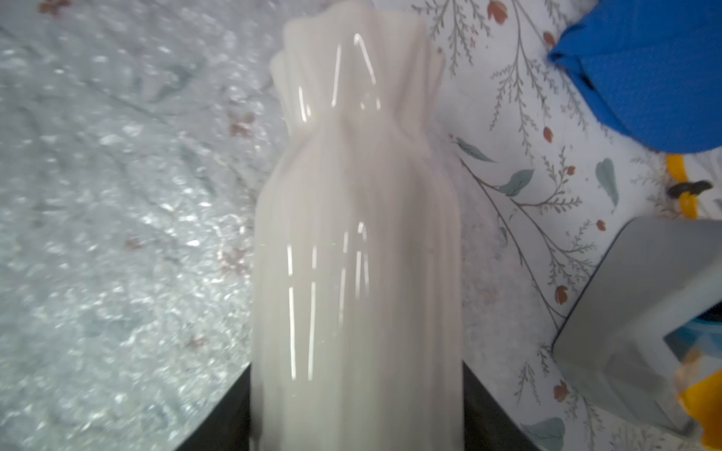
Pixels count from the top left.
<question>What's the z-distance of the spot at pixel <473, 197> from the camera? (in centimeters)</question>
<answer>around 15.2 centimeters</answer>
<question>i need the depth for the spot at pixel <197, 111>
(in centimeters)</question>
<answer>around 12.0 centimeters</answer>
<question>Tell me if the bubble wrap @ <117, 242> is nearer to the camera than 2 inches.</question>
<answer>nope</answer>
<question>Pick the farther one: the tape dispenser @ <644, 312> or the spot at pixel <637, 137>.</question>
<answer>the spot at pixel <637, 137></answer>
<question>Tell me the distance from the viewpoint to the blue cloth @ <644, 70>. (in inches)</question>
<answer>around 6.1 inches</answer>
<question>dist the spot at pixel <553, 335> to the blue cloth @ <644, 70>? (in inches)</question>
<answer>around 6.4 inches</answer>
